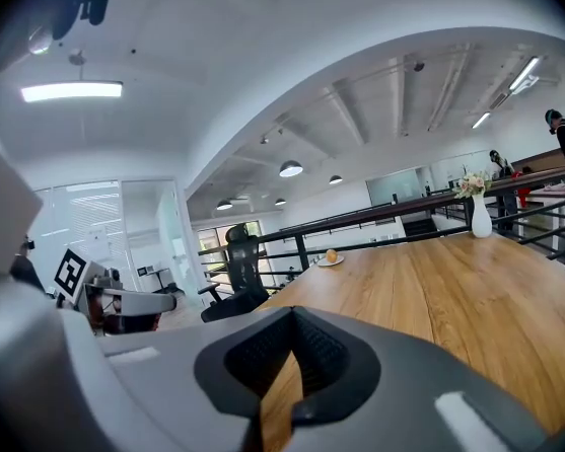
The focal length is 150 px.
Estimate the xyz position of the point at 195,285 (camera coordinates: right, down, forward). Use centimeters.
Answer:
(-155.7, 103.7, 242.6)

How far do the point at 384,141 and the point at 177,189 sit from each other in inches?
267.69

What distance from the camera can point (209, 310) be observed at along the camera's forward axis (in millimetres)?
1228

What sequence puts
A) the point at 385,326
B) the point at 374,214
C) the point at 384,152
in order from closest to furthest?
the point at 385,326, the point at 374,214, the point at 384,152

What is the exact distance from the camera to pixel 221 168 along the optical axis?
4.847m

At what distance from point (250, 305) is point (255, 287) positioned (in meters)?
0.213

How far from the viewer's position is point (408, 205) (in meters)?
0.745

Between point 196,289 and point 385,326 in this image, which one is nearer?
point 385,326

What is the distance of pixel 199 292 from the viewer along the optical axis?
128.9cm

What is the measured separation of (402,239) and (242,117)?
1.858 meters

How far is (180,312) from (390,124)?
7.685 metres

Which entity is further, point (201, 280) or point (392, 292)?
point (201, 280)

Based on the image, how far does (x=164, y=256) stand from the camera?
4.151 metres

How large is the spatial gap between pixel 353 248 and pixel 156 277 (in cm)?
548.4

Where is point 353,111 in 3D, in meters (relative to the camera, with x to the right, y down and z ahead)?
(1.920, -3.206, 3.437)

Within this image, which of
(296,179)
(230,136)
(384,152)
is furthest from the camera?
(296,179)

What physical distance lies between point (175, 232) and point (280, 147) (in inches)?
149.19

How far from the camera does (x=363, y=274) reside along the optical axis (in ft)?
1.788

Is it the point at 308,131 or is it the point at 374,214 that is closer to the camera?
the point at 374,214

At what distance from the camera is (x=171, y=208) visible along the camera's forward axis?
256.5 cm

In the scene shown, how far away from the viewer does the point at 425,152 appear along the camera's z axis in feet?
12.903

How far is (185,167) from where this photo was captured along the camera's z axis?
255.2 centimetres

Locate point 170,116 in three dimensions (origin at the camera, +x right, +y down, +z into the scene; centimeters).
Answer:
(-202.8, -197.5, 209.1)
